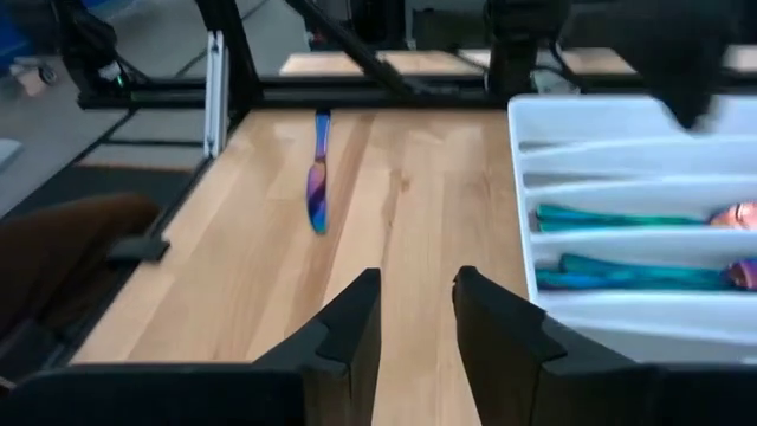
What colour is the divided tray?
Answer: The divided tray is white.
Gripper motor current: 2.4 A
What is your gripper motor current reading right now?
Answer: My gripper motor current is 2.4 A.
The gripper must shift which way to line up with the knife at [318, 178], left or right?
Answer: Left
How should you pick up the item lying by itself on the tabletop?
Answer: I should close my jaws across its narrow handle and lift it gently, since it is thin and lies flat on the table.
After a 73 centimetres push forward along its pointing axis, is the end effector still shy of the knife at [318, 178]? Answer yes or no.
Answer: No
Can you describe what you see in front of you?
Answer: I see a wooden tabletop with a shiny, multicoloured knife lying on it and a tray with compartments on the right holding more metallic utensils. A black frame runs across the far side of the table, and my dark gripper jaws are at the bottom of the view.
